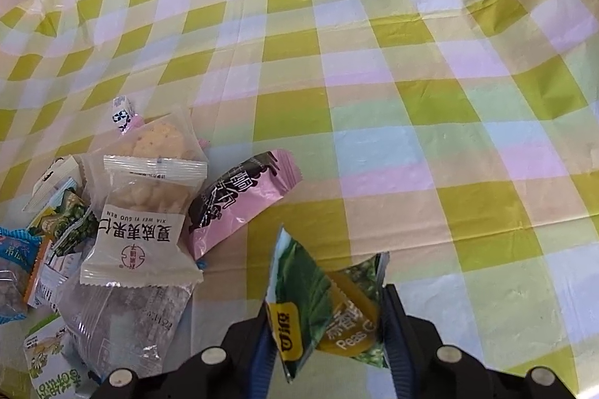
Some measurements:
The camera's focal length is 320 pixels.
Input: The green-and-white checked cloth located at column 462, row 82 would end up on which side, right or left, if the picture were turned through 180°?
Output: left
Input: If someone said the pink packet located at column 257, row 183 is farther from the camera than the green pea packet located at column 315, row 309, would they be right or wrong?
Output: right
